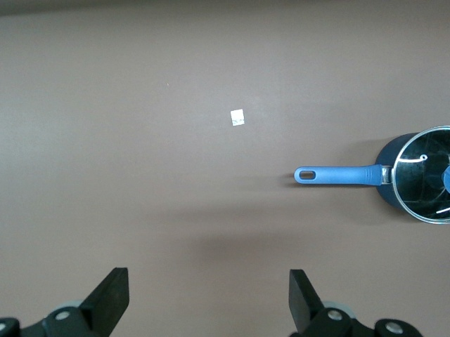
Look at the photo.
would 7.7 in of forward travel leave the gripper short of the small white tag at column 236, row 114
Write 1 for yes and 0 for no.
1
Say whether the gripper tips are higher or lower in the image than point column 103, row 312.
higher
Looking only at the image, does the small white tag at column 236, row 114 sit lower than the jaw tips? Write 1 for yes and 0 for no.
0
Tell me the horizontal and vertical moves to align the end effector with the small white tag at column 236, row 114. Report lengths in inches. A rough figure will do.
right: 1, up: 6
